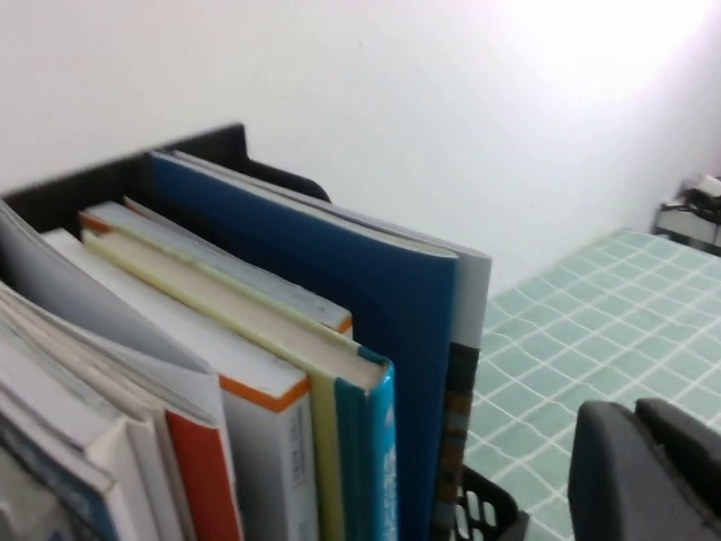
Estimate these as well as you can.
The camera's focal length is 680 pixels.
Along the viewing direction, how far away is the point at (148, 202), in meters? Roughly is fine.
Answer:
Depth: 0.44m.
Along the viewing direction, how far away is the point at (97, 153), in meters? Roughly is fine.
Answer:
Depth: 0.43m.
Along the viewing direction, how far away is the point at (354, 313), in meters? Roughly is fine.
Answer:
Depth: 0.33m.
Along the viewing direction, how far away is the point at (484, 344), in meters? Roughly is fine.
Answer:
Depth: 0.78m.
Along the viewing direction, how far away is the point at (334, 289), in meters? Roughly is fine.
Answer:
Depth: 0.34m.
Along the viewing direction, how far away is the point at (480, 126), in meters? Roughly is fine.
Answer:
Depth: 0.70m.
